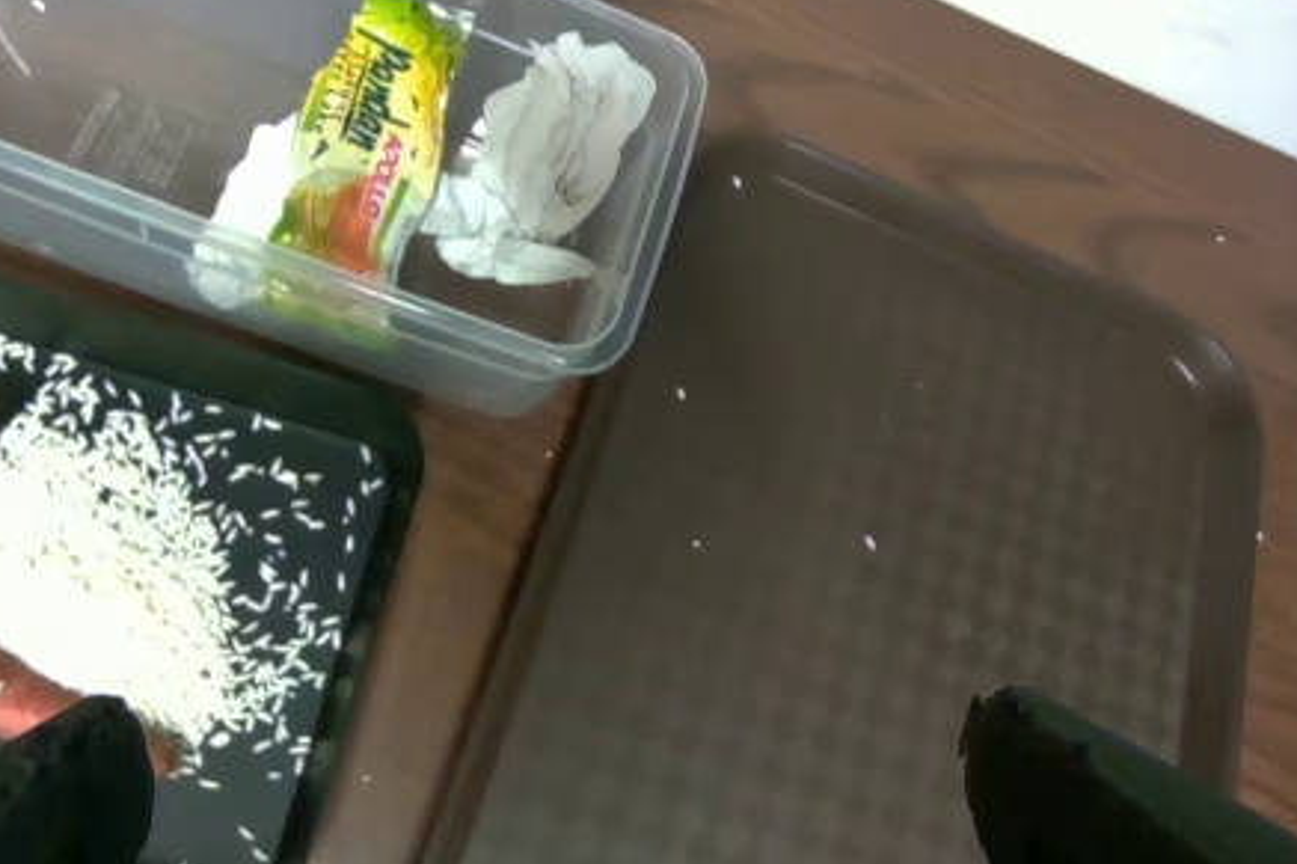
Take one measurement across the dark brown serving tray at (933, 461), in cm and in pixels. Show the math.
Actual size ≈ 30.7 cm
Edges: (548, 518), (1236, 763)
Size in the image = √((1236 - 548)² + (763 - 518)²) = 730 px
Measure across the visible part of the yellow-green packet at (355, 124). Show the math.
Actual size ≈ 5.3 cm
Edges: (302, 107), (443, 154)
Size in the image = √((443 - 302)² + (154 - 107)²) = 149 px
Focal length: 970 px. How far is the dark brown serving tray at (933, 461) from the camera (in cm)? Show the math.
Depth = focal length · actual size / size in the image = 970 · 30.7 / 730 = 40.8 cm
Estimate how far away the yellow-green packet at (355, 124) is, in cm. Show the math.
Depth = focal length · actual size / size in the image = 970 · 5.3 / 149 = 34.5 cm
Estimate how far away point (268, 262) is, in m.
0.286
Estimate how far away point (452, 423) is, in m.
0.379
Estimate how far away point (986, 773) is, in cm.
9.1
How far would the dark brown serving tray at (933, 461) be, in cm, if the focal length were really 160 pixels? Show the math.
Depth = focal length · actual size / size in the image = 160 · 30.7 / 730 = 6.7 cm
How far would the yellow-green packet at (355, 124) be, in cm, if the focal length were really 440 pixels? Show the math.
Depth = focal length · actual size / size in the image = 440 · 5.3 / 149 = 15.7 cm
